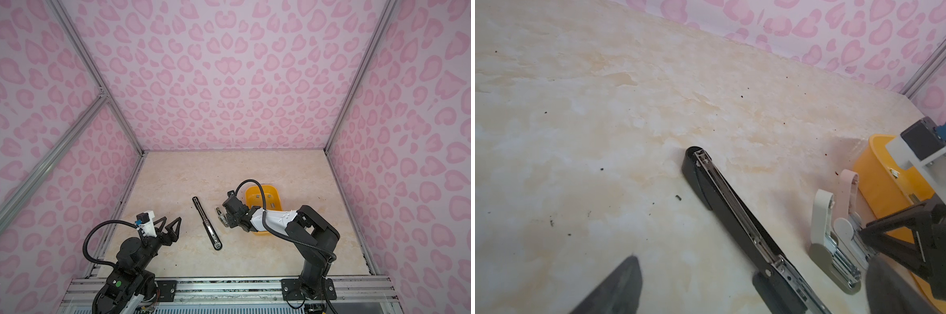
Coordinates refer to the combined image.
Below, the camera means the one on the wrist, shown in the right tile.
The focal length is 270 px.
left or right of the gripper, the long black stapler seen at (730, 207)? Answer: The long black stapler seen at (730, 207)? left.
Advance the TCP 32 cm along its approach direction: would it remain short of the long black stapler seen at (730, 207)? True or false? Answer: false
